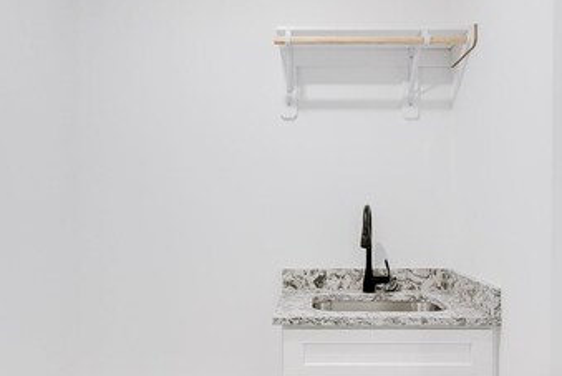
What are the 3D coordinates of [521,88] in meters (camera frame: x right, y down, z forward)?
(0.77, -0.31, 1.73)

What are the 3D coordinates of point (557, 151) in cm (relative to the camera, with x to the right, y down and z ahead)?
(44, -6, 85)

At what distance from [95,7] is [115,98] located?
1.43 ft

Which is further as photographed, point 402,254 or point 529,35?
point 402,254

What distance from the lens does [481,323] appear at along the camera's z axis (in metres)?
1.87

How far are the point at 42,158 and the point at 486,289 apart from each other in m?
1.87

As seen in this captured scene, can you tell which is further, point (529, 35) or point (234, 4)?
point (234, 4)

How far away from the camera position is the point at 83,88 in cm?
267

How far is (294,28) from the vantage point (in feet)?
7.68

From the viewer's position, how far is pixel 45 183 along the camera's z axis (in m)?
2.38

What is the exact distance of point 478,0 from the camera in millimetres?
2162

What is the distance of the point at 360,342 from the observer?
1901mm

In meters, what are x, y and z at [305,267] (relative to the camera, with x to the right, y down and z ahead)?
(0.12, 0.38, 2.57)

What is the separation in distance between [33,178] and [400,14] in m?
1.77

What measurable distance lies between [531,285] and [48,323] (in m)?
1.95

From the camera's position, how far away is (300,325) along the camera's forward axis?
191cm

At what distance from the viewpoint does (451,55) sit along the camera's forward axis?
8.24 ft

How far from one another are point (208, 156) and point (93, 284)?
0.82 metres

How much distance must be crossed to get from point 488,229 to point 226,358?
1.35m

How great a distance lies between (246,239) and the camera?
259 cm

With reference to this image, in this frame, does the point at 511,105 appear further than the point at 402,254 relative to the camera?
No
